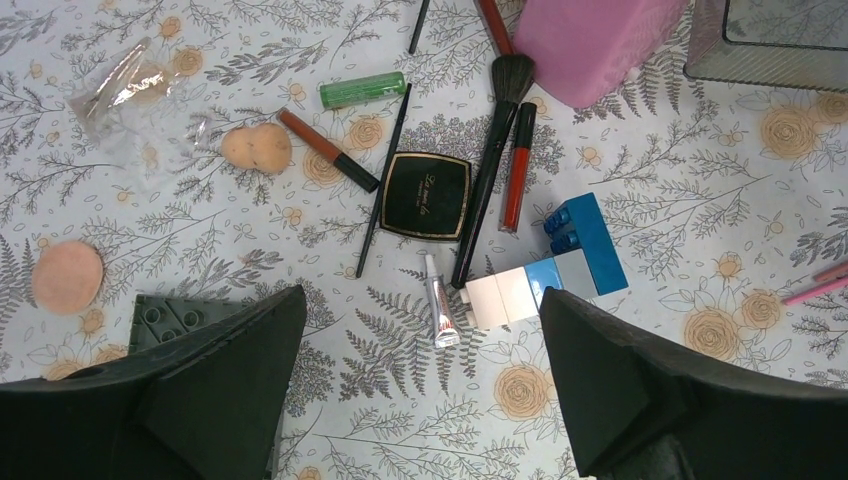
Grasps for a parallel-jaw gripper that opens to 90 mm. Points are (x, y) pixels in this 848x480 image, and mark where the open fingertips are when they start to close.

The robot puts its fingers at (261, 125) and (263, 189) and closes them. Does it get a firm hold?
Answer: Yes

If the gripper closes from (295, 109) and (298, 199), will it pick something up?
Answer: No

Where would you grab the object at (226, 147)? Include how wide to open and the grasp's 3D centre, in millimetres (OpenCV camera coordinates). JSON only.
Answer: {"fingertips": [[264, 201], [266, 111]], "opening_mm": 76, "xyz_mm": [-131, -73, 350]}

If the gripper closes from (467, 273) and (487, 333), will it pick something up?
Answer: No

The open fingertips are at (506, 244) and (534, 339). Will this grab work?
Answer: Yes

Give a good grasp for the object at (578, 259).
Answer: [[522, 251], [546, 321]]

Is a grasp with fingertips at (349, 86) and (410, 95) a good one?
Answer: No

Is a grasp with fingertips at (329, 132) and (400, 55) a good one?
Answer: No

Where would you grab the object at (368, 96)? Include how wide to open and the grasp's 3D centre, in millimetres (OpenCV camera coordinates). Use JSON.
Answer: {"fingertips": [[361, 72], [369, 114]], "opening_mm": 38, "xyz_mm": [-50, -125, 356]}

